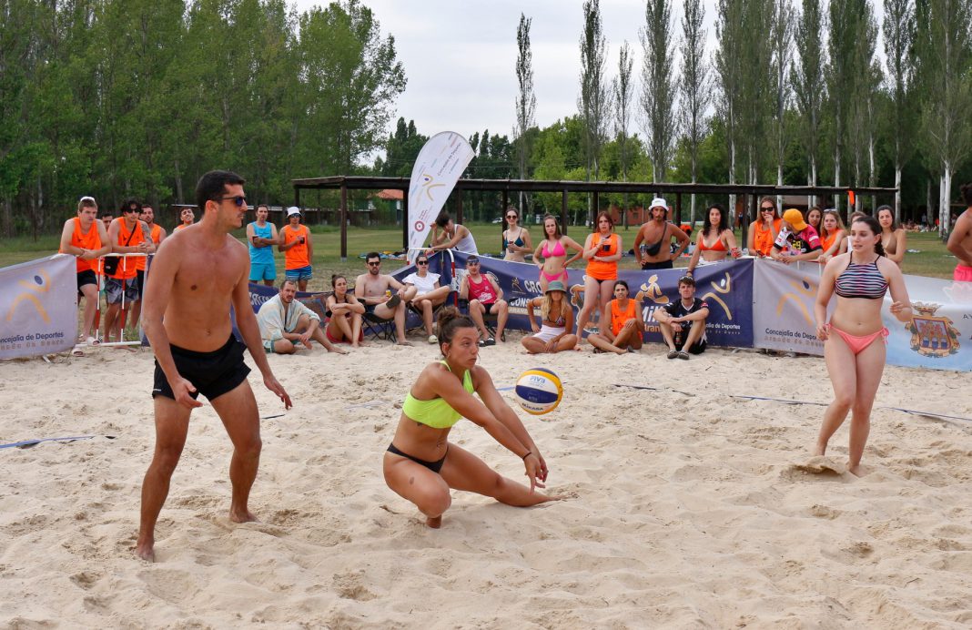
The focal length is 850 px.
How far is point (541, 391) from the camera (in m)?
5.113
